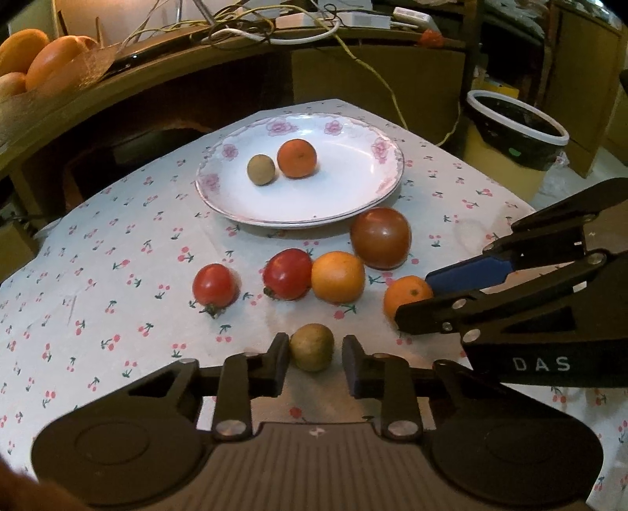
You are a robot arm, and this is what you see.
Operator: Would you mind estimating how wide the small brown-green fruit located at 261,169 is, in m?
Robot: 0.025 m
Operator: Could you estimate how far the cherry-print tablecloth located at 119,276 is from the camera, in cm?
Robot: 20.3 cm
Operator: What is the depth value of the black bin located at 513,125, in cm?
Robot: 40.2 cm
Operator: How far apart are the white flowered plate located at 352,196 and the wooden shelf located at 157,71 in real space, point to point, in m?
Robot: 0.263 m
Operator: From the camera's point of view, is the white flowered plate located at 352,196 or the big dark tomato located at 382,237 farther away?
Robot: the white flowered plate
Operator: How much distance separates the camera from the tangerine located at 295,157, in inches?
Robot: 9.3 in
